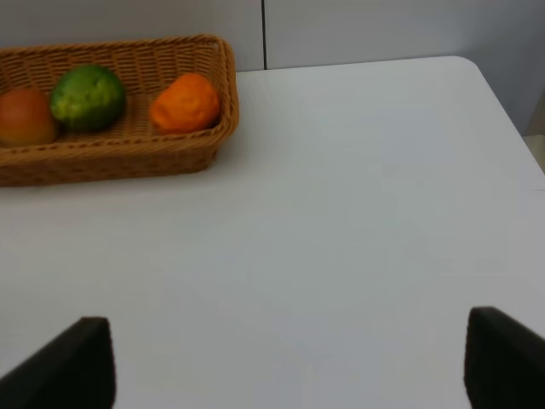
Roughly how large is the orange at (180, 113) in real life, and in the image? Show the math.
Real span ≈ 7.2 cm
Edge pixels: (162, 131), (212, 85)
Span in the image = √((212 − 162)² + (131 − 85)²) = 68 px
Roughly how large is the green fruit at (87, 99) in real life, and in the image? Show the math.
Real span ≈ 7.7 cm
Edge pixels: (64, 124), (113, 74)
Span in the image = √((113 − 64)² + (124 − 74)²) = 70 px
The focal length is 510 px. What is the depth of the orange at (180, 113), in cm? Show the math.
Distance = focal length × real span ÷ span in the image = 510 × 7.2 ÷ 68 = 54.0 cm
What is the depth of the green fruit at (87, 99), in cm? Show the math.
Distance = focal length × real span ÷ span in the image = 510 × 7.7 ÷ 70 = 56.1 cm
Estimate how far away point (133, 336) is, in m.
0.422
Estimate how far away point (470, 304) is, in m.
0.435
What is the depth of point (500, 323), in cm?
10.8
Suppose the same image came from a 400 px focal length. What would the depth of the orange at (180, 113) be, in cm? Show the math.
Distance = focal length × real span ÷ span in the image = 400 × 7.2 ÷ 68 = 42.4 cm
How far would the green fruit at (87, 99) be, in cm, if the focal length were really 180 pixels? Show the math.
Distance = focal length × real span ÷ span in the image = 180 × 7.7 ÷ 70 = 19.8 cm
